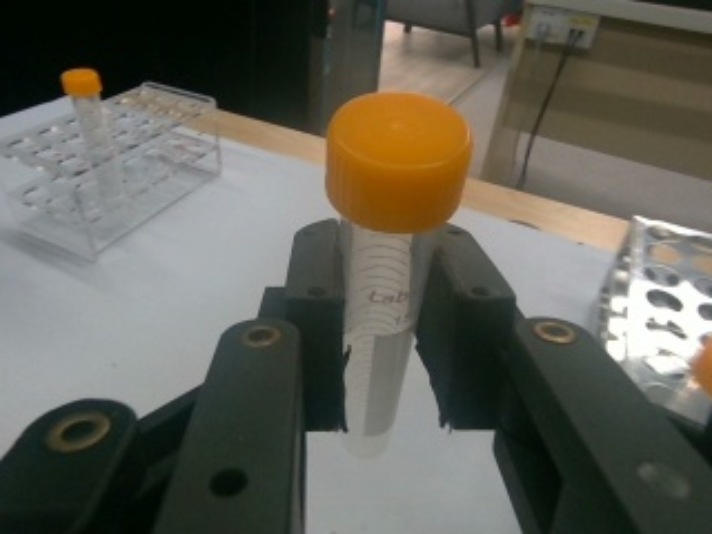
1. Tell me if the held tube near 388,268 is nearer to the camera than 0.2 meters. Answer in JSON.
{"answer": true}
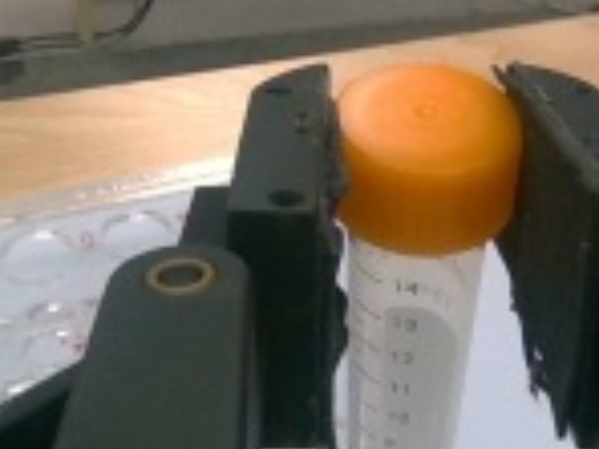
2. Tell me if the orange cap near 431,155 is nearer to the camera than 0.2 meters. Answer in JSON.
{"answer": true}
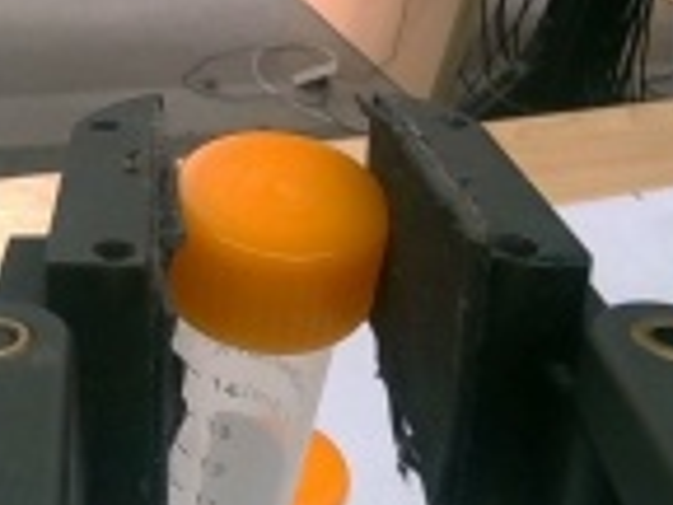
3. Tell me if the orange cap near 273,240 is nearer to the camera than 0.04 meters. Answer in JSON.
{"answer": false}
